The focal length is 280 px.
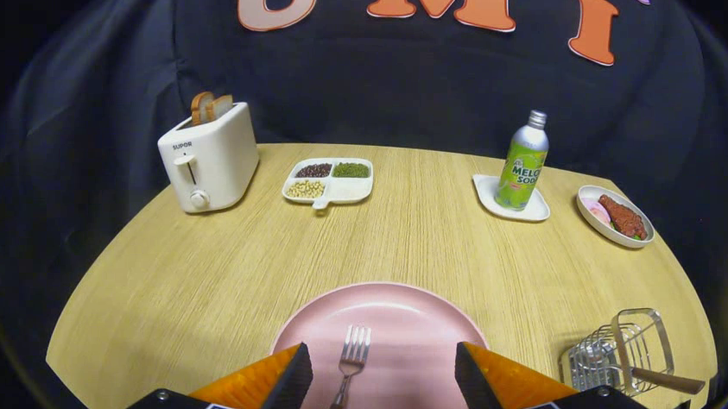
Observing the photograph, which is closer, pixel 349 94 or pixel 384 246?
pixel 384 246

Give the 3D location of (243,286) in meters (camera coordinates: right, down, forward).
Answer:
(-0.150, 0.109, 0.310)

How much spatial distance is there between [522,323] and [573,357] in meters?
0.080

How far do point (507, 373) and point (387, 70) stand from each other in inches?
28.24

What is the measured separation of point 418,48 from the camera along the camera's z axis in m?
0.576

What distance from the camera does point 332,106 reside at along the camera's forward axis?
728 millimetres

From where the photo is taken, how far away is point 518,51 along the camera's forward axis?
51.1cm

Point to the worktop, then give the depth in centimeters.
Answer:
(213, 277), 32.1 centimeters

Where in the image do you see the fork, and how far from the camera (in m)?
(342, 396), 0.186 m

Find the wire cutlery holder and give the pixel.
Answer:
(621,349)

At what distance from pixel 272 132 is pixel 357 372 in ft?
2.637

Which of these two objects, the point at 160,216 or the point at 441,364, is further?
the point at 160,216

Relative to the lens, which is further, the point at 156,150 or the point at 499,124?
the point at 156,150

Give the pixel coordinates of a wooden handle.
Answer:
(667,380)

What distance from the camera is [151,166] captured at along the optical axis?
740 mm

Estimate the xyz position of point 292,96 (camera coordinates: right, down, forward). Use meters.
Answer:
(-0.205, -0.355, 0.731)

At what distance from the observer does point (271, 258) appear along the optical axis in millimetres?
357

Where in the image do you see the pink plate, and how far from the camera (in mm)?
[414, 329], 253 mm

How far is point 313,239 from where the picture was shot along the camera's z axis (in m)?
0.391

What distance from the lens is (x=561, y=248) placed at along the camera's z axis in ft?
1.176

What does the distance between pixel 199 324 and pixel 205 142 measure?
0.966 feet

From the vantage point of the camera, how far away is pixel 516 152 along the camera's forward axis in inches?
15.27
